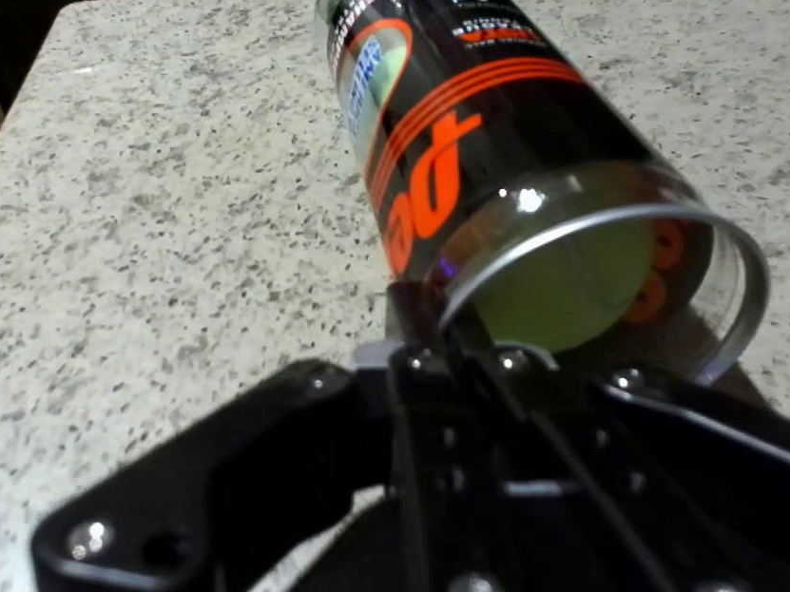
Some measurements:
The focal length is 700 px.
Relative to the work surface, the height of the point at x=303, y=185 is 0.000 m.
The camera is 0.165 m above the work surface.
